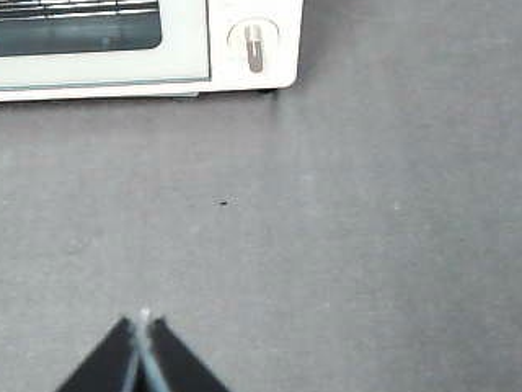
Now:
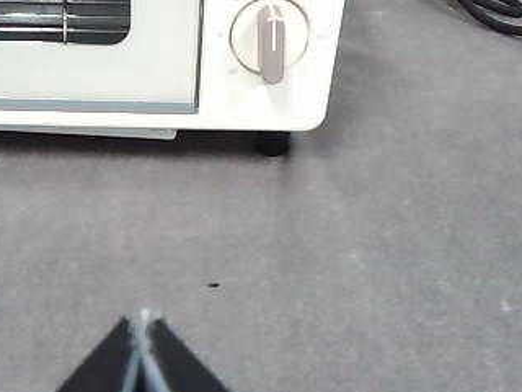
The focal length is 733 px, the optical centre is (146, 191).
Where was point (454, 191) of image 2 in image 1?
[385, 116]
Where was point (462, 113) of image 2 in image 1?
[407, 38]
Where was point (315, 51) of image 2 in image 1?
[284, 44]
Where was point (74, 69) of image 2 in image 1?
[128, 63]
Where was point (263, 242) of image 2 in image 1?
[254, 168]
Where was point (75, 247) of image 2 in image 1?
[140, 181]
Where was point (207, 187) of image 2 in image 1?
[220, 125]
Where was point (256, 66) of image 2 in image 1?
[247, 55]
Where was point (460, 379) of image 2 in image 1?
[358, 256]
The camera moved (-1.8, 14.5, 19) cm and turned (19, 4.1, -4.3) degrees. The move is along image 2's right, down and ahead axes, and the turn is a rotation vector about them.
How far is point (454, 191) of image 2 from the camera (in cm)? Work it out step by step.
In image 1: (385, 116)
Lens distortion: small
With the camera's turn undone = (385, 116) rotated by (-19, -4.1, 4.3) degrees = (329, 378)
Disparity in y = 378 - 191 = 187 px
Pixels from centre = 378 - 191 = 187 px
Depth = (focal length * move down - pixels from centre * move ahead) / disparity = (733 * 14.5 - 187 * 19) / 187 = (10628.5 - 3553) / 187 = 7075.5 / 187 = 37.8 cm
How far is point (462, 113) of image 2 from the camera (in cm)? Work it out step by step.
In image 1: (407, 38)
Lens distortion: small
With the camera's turn undone = (407, 38) rotated by (-19, -4.1, 4.3) degrees = (348, 302)
Disparity in y = 302 - 113 = 189 px
Pixels from centre = 302 - 191 = 111 px
Depth = (focal length * move down - pixels from centre * move ahead) / disparity = (733 * 14.5 - 111 * 19) / 189 = (10628.5 - 2109) / 189 = 8519.5 / 189 = 45.1 cm
